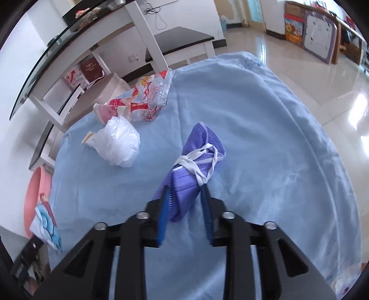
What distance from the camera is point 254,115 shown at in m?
0.16

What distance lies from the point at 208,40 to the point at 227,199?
642mm

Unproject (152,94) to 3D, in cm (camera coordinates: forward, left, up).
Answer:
(17.1, 4.3, 7.5)

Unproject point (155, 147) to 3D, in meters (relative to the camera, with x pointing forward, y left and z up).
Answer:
(0.182, 0.038, 0.005)

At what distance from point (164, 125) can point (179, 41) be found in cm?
59.4

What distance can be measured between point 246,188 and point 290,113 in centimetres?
10.9

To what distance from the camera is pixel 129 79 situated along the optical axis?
5.064 feet

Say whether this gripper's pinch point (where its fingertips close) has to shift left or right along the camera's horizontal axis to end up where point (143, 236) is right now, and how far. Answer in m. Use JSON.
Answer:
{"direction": "left", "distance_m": 0.023}

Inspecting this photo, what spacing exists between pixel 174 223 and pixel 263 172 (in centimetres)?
10.0

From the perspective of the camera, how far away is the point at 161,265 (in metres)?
0.10

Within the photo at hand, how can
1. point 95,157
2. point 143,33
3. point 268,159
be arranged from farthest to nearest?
point 143,33 → point 95,157 → point 268,159

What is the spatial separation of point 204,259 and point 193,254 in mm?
11

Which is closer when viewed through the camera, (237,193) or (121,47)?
(237,193)

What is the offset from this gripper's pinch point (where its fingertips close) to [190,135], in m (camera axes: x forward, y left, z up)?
(0.013, -0.004, 0.053)

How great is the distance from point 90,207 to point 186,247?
153mm

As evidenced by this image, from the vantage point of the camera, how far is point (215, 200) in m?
0.09

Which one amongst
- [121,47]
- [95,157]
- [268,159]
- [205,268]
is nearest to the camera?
[205,268]

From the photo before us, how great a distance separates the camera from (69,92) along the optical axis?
1.18 meters

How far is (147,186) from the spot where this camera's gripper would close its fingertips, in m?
0.05

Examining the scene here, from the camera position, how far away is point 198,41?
473 mm

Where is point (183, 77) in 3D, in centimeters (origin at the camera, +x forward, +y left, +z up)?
(22.7, 0.3, 13.2)

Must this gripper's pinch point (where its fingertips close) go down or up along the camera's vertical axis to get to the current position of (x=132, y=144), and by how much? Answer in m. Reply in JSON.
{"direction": "up", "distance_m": 0.046}

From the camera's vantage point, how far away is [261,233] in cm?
6.4

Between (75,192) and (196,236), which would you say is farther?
(75,192)

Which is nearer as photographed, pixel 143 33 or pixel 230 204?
pixel 230 204

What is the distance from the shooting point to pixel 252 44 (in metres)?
1.37

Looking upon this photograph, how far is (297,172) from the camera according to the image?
108 mm
